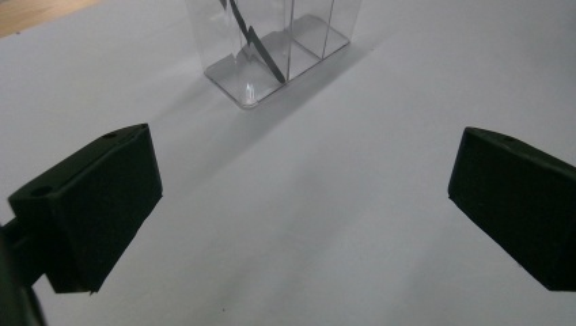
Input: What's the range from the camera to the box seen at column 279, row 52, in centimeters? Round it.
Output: about 20 cm
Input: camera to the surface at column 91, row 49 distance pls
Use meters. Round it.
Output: about 0.25 m
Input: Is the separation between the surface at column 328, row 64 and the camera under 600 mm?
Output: yes
